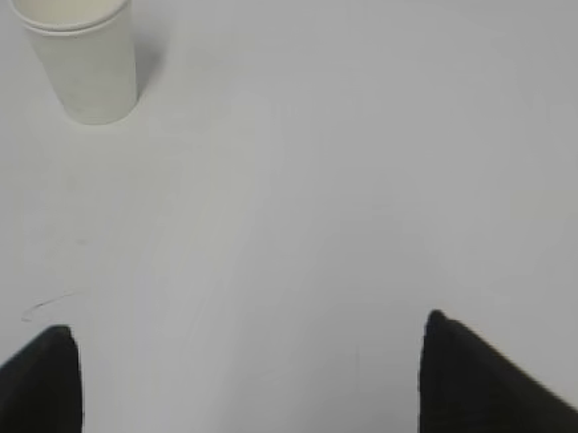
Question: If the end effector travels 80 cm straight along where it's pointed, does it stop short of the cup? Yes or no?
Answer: No.

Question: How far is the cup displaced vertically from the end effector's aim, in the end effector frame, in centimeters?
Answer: up: 3.3

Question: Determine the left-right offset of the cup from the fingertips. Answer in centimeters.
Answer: left: 10.9

